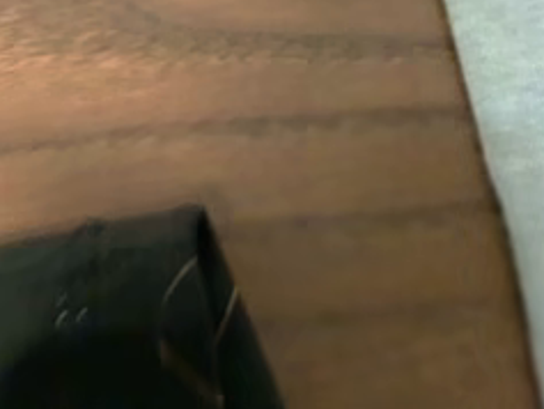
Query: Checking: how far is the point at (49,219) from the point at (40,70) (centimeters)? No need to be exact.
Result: 3 cm
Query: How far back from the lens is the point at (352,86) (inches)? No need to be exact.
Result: 5 in
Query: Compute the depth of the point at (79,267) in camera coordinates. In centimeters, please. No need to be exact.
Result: 12 cm
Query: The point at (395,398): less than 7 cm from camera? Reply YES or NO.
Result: NO
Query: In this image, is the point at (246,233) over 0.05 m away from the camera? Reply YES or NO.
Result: YES
